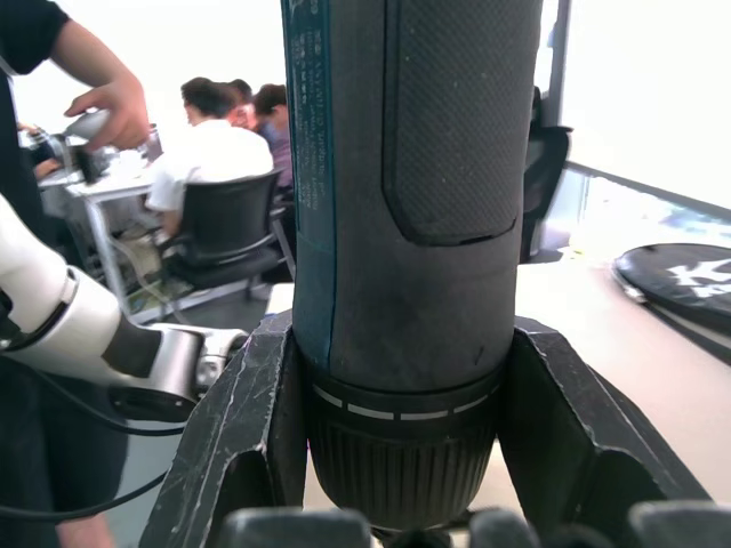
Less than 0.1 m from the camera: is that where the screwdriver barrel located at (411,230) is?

Yes.

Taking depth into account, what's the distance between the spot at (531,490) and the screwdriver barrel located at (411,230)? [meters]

My estimate is 0.047 m.

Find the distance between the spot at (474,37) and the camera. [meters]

The spot at (474,37) sits about 0.057 m away.

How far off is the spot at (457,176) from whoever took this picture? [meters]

That's 0.061 m.

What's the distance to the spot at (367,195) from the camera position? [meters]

Roughly 0.061 m from the viewpoint.

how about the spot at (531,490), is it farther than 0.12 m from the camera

No.

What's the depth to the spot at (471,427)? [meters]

It's roughly 0.076 m from the lens.

